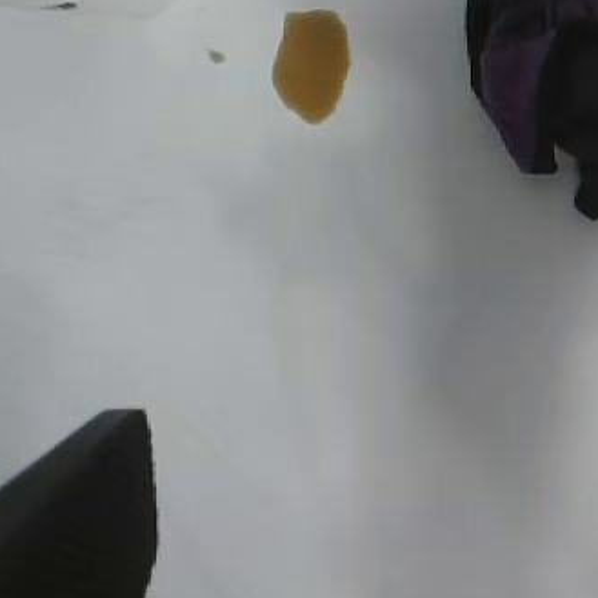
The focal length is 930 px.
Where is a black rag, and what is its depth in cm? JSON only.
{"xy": [586, 46], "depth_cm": 28.5}
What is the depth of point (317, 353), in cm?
39.3
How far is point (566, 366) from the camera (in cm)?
34.2
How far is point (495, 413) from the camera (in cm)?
35.4
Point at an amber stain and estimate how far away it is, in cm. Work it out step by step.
Location: (309, 66)
Edge pixels: (299, 115), (325, 11)
Size in pixels = sqrt((325 - 299)^2 + (115 - 11)^2) = 107 px
Actual size: about 4.5 cm
Depth = focal length * actual size / size in pixels = 930 * 4.5 / 107 = 39.1 cm
